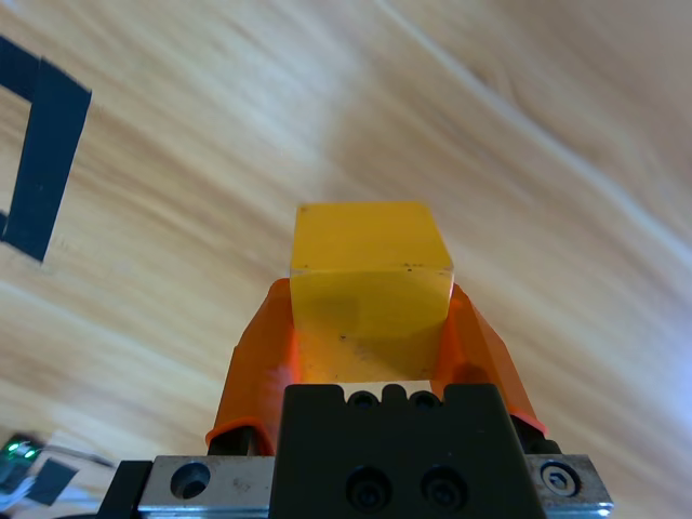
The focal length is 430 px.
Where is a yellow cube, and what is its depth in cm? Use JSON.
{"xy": [370, 281], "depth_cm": 11.1}
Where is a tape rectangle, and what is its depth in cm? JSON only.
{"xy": [38, 146], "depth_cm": 17.8}
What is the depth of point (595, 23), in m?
0.135
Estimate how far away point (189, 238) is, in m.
0.198
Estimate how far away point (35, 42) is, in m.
0.154
